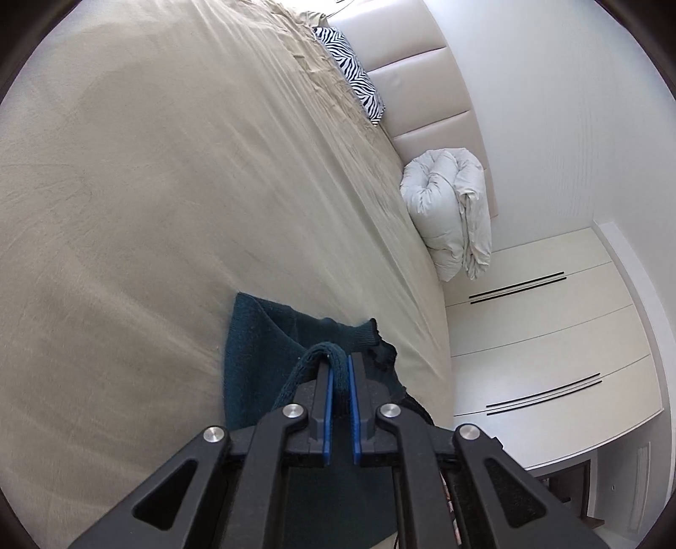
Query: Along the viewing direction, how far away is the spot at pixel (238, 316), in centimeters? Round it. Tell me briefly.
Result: The estimated depth of the spot at pixel (238, 316) from the camera is 17cm.
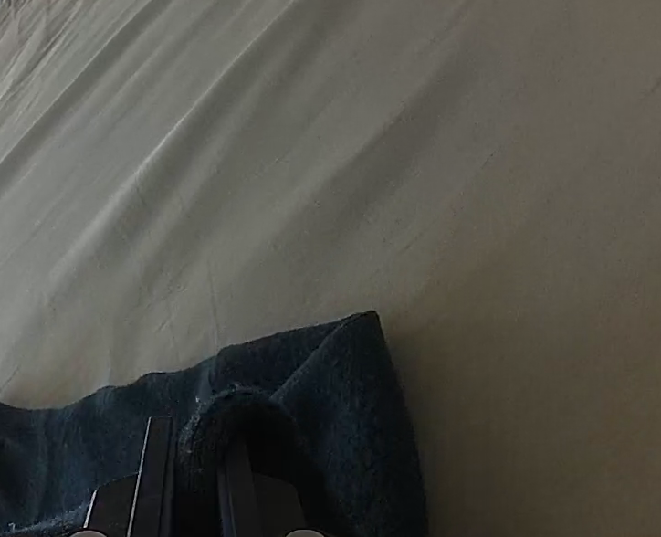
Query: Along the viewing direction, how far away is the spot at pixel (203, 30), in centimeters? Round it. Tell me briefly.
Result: The estimated depth of the spot at pixel (203, 30) from the camera is 35cm.
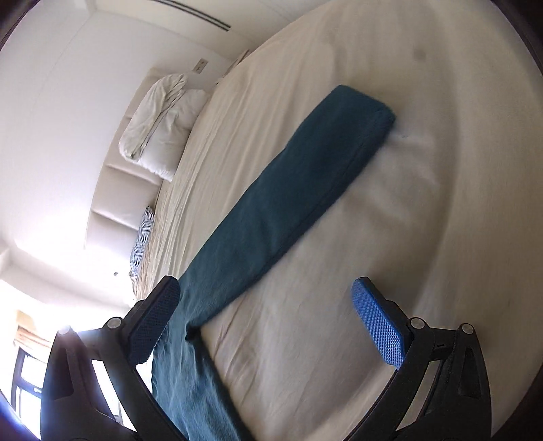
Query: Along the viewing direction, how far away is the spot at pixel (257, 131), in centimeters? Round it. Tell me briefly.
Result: The estimated depth of the spot at pixel (257, 131) from the camera is 37cm.
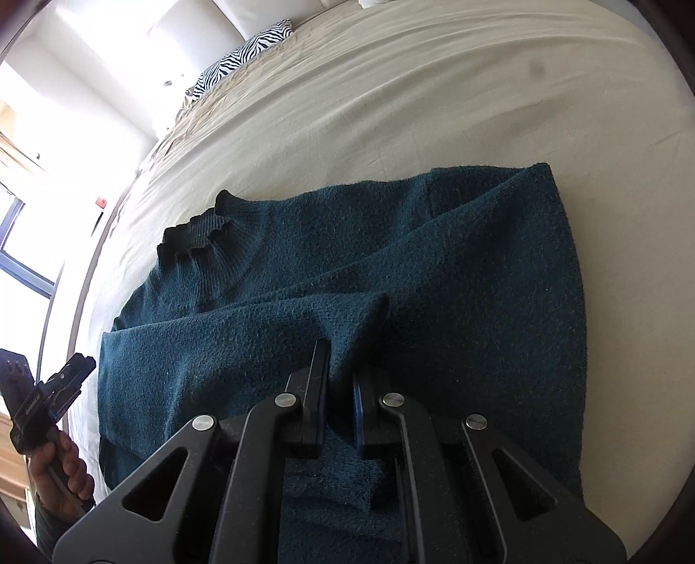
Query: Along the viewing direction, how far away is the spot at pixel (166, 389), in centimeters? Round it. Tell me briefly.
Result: The estimated depth of the spot at pixel (166, 389) from the camera is 17cm.
